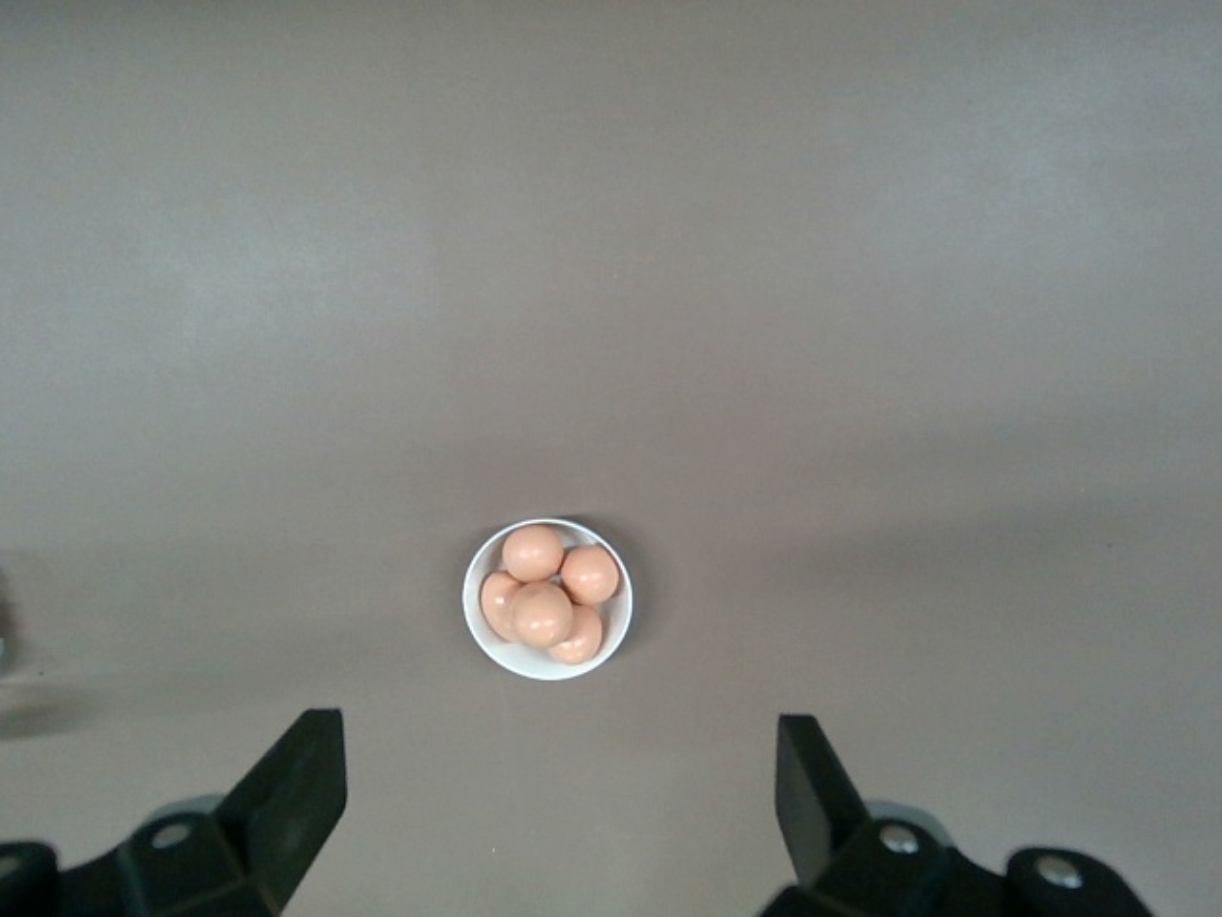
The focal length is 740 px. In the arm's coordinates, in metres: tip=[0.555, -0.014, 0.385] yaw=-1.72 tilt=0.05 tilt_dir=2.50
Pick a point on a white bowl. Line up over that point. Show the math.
White bowl: at (531, 663)
Where the gripper would land: (607, 459)
Offset right in the picture ~ -0.056 m
Offset up in the picture ~ -0.142 m
Picture right, in the arm's axes = (cos(yaw), sin(yaw)) = (cos(-1.72), sin(-1.72)) = (-0.149, -0.989)
Picture up, in the arm's axes = (-sin(yaw), cos(yaw)) = (0.989, -0.149)
Move = offset right * picture right + offset up * picture up = -0.056 * (-0.149, -0.989) + (-0.142) * (0.989, -0.149) = (-0.132, 0.077) m
Goal = tip + move = (0.555, -0.014) + (-0.132, 0.077) = (0.423, 0.063) m
Length of the move = sqrt((-0.132)**2 + 0.077**2) = 0.153 m
Already lined up (within 0.02 m)? 0.153 >= 0.02, so no
